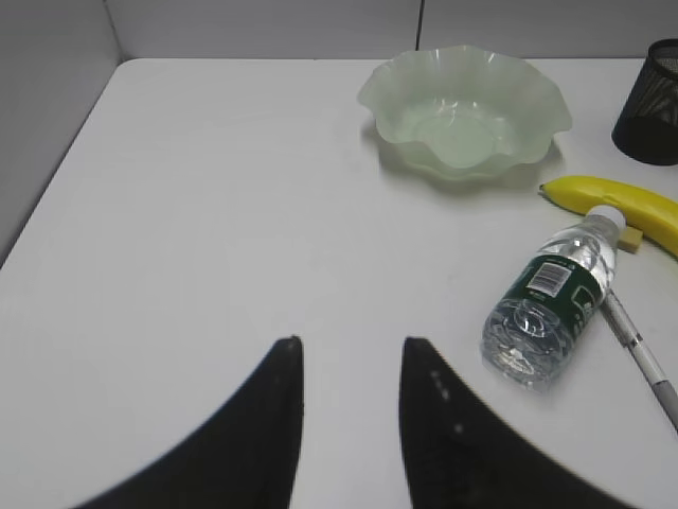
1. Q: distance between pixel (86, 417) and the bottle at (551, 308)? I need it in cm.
32.7 centimetres
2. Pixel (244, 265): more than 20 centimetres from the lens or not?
yes
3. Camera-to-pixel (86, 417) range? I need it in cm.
36.3 centimetres
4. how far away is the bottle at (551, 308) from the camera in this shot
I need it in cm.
35.5 centimetres
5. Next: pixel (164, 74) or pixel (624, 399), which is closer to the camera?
pixel (624, 399)
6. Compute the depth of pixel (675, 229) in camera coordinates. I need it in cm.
44.8 centimetres
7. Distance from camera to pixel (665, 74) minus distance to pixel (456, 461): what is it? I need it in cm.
42.7 centimetres
